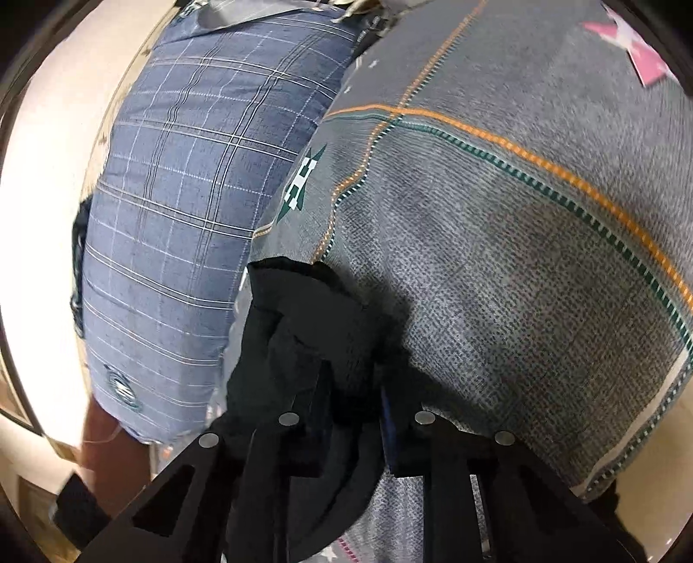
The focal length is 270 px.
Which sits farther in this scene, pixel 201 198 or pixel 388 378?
pixel 201 198

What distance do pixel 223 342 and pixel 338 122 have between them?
47.8cm

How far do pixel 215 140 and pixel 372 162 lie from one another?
1.193 ft

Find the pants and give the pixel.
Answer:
[312, 321]

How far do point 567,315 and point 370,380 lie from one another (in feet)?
0.267

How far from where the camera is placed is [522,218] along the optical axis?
85 millimetres

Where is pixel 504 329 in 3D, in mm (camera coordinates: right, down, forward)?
(56, 11, 86)

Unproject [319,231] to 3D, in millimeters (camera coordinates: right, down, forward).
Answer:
(-25, -51, 196)

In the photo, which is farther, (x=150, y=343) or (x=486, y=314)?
(x=150, y=343)

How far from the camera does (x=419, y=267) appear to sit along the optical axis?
0.119 metres

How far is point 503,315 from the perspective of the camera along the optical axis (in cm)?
8.8

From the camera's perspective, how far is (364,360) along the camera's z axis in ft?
0.363

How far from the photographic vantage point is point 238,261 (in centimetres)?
45.8

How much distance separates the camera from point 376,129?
0.164 metres

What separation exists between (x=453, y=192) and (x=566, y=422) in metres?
0.106

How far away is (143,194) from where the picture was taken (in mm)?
364

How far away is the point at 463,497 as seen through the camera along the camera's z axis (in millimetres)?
45

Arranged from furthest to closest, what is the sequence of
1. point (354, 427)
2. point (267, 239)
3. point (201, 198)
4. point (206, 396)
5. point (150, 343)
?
point (206, 396)
point (150, 343)
point (201, 198)
point (267, 239)
point (354, 427)
